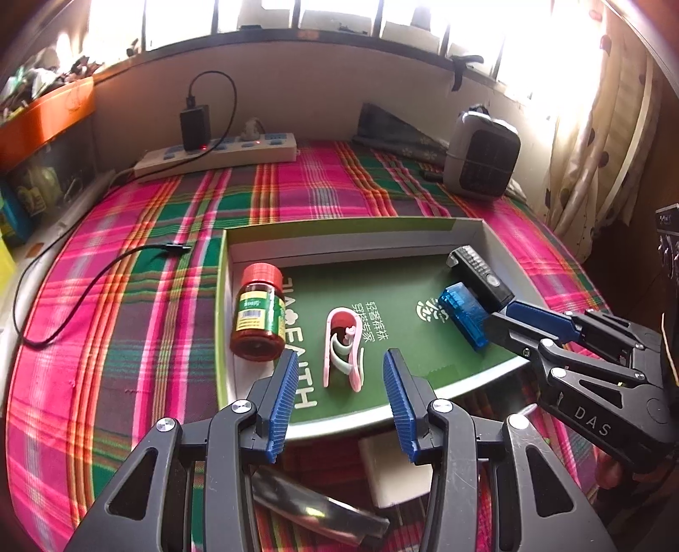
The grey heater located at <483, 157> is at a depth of 12 in.
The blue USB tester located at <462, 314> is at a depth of 7 in.
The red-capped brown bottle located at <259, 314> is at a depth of 5 in.
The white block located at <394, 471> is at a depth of 4 in.
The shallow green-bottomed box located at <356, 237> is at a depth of 8 in.
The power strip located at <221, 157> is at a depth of 12 in.
